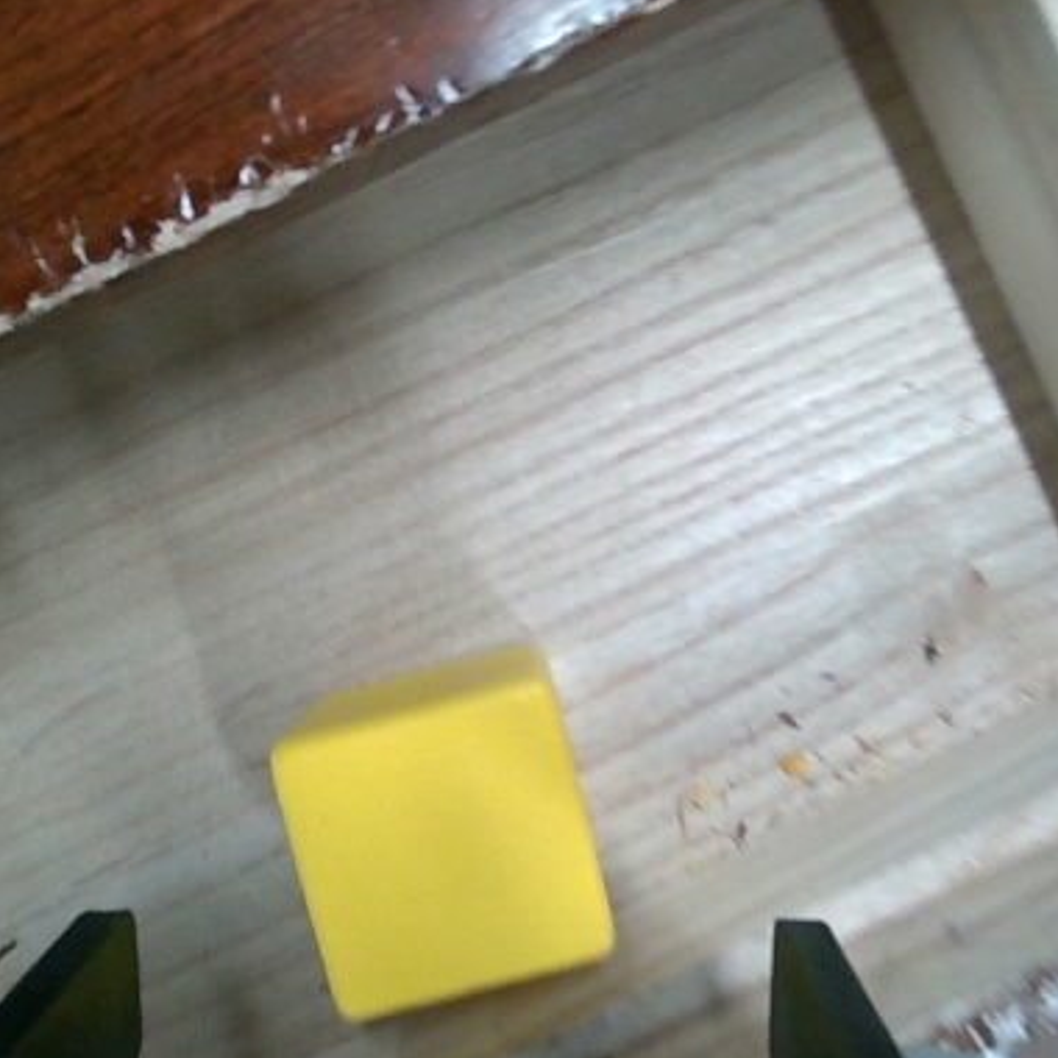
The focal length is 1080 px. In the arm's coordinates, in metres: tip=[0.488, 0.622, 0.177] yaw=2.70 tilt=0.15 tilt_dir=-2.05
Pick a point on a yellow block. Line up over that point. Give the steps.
Yellow block: at (432, 806)
Spot straight below the gripper: (470, 914)
Error right in the picture ≈ -0.005 m
Error up in the picture ≈ 0.018 m
Picture right, in the arm's axes = (cos(yaw), sin(yaw)) = (cos(2.70), sin(2.70)) = (-0.904, 0.427)
Picture up, in the arm's axes = (-sin(yaw), cos(yaw)) = (-0.427, -0.904)
Move = error right × picture right + error up × picture up = -0.005 × (-0.904, 0.427) + 0.018 × (-0.427, -0.904) = (-0.003, -0.018) m
Target = tip + move = (0.488, 0.622) + (-0.003, -0.018) = (0.485, 0.604) m
Length of the move = √((-0.003)² + (-0.018)²) = 0.018 m
Lined up before moving (within 0.02 m)? 0.018 < 0.02, so yes
